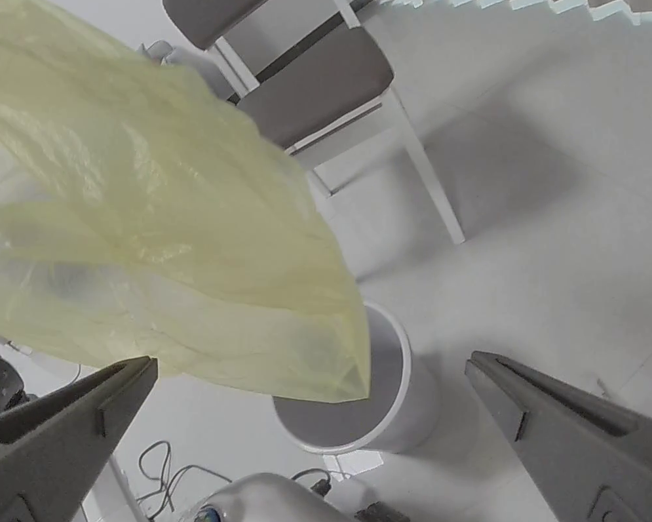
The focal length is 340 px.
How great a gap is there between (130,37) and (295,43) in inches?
47.04

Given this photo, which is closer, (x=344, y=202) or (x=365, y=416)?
(x=365, y=416)

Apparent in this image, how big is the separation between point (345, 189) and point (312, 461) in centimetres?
77.1

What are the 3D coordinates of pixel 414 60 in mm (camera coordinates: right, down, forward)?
(403, -861, 1298)

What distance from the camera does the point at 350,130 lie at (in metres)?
0.516

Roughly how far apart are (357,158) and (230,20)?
628 millimetres

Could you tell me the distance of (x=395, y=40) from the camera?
1516 millimetres

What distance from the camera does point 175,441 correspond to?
0.877 meters

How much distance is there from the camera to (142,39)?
69.00 inches

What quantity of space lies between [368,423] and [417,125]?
0.883 meters

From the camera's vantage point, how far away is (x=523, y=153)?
0.755 meters

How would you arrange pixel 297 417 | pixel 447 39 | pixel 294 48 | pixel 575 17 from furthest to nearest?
pixel 294 48 > pixel 447 39 > pixel 575 17 > pixel 297 417

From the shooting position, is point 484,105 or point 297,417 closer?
point 297,417

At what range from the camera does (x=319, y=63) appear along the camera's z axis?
612mm

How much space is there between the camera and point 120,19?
1.619m

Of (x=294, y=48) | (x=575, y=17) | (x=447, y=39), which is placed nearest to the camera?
(x=575, y=17)

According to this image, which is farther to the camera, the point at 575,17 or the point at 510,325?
the point at 575,17

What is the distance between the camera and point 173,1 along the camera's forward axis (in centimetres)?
59.4

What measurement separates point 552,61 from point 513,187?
52.8 centimetres

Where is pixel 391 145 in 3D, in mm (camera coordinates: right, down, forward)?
(219, -370, 1062)

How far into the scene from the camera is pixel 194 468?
2.620 ft

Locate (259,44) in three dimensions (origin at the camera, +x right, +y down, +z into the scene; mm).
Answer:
(-480, -1540, 2100)

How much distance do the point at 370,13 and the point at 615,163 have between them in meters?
2.113
